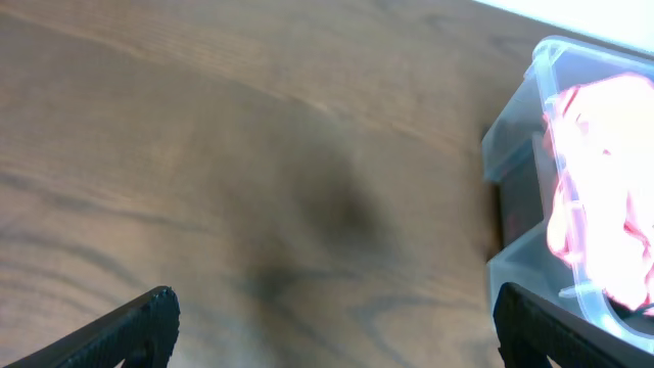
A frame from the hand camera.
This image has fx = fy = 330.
Measured left/right from the fingertips, the pink garment at (603, 184) sits 21 cm right.
In the pointing direction, the distance still to close between the jaws and the pink garment at (603, 184) is 15 cm.
From the hand's current position, the container at (511, 153) is to the right.
